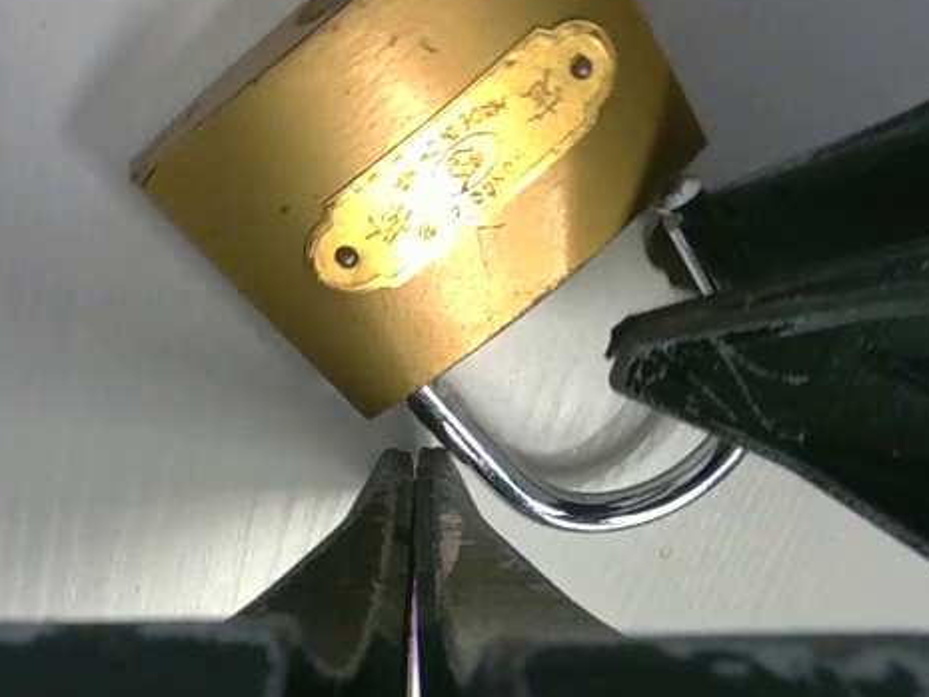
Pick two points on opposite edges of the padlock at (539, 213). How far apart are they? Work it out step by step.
Real span ≈ 6.4 cm
Edge pixels: (341, 392), (680, 88)
Apparent span = √((680 − 341)² + (392 − 88)²) = 455 px
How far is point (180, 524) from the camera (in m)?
0.142
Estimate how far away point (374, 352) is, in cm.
12.4
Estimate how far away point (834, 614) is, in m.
0.212
